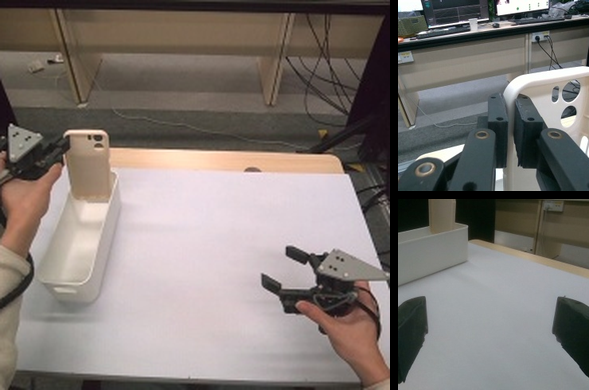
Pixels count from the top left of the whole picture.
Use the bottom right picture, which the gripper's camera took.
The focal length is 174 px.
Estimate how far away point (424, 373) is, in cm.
21.1
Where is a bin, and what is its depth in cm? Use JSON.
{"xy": [410, 259], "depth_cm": 37.7}
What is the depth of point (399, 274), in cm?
37.6
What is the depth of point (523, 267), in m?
0.443
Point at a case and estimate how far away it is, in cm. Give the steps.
Position in the image: (442, 214)
Edges: (429, 216), (454, 216)
Apparent size = 454 - 429 = 25 px
Real size ~ 6.7 cm
Distance = focal length * real size / apparent size = 174 * 6.7 / 25 = 46.6 cm
